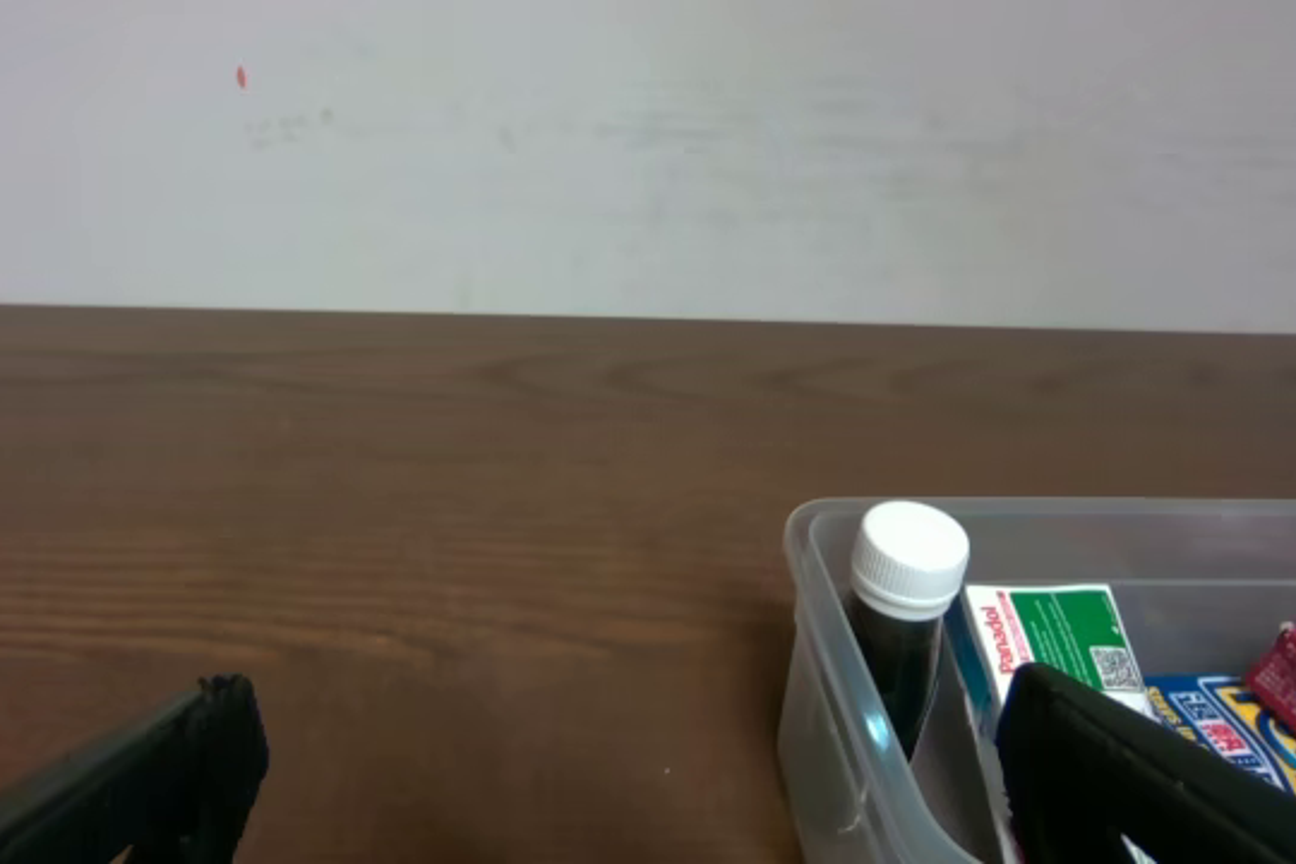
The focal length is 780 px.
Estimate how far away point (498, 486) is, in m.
0.424
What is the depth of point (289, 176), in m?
0.549
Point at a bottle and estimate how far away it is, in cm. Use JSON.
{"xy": [913, 543], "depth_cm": 21.1}
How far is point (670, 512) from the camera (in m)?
0.410
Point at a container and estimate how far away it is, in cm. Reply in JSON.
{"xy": [1218, 567], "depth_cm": 27.2}
